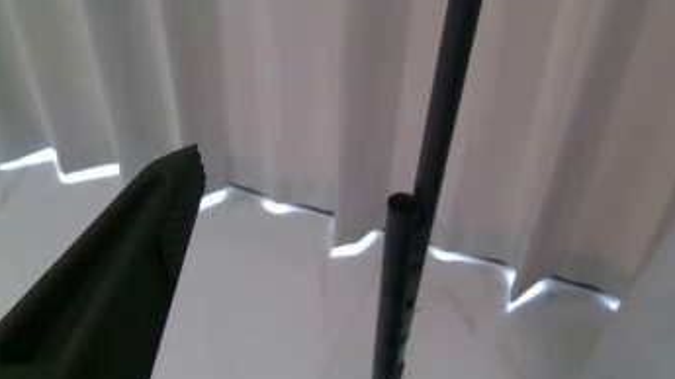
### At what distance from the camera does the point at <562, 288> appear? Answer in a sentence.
It's roughly 4.6 ft from the lens.

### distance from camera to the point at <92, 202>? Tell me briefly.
Around 5.2 ft.

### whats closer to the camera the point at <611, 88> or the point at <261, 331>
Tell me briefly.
Should be the point at <611, 88>.

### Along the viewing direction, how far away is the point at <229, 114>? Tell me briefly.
Approximately 4.9 ft.

